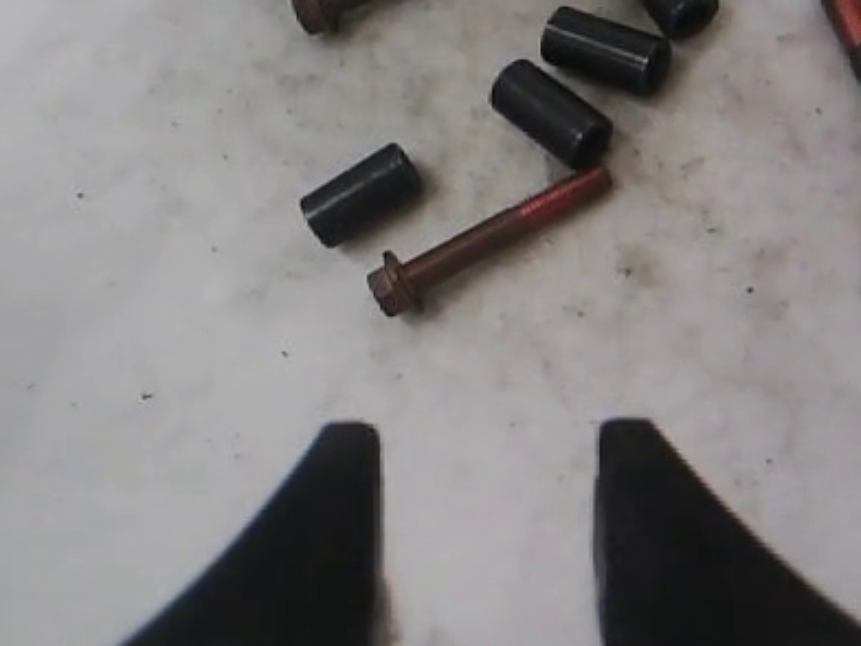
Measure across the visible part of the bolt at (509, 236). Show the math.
Real size ≈ 7.1 cm
Edges: (374, 294), (603, 197)
Apparent size = √((603 - 374)² + (294 - 197)²) = 249 px
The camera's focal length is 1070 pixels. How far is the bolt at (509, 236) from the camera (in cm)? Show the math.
Depth = focal length · real size / apparent size = 1070 · 7.1 / 249 = 30.5 cm
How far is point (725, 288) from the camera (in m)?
0.288
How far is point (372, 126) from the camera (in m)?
0.339
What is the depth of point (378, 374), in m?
0.310
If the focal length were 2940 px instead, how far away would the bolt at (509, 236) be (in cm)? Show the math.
Depth = focal length · real size / apparent size = 2940 · 7.1 / 249 = 83.8 cm
